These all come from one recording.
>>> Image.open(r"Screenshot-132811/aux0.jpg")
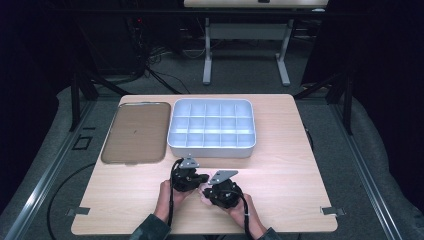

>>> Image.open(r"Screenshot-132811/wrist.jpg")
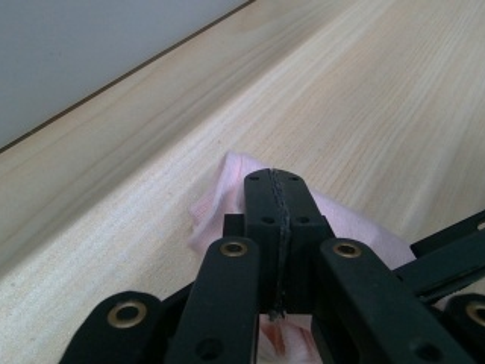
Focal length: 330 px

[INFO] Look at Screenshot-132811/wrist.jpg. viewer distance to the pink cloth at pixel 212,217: 12.5 cm
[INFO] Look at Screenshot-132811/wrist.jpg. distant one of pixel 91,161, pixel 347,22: pixel 347,22
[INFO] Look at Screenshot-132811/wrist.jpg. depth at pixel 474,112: 19.1 cm
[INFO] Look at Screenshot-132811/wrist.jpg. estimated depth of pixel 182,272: 11.8 cm
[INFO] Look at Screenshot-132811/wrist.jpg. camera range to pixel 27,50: 10.6 cm
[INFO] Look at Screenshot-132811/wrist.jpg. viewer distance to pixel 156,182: 13.3 cm
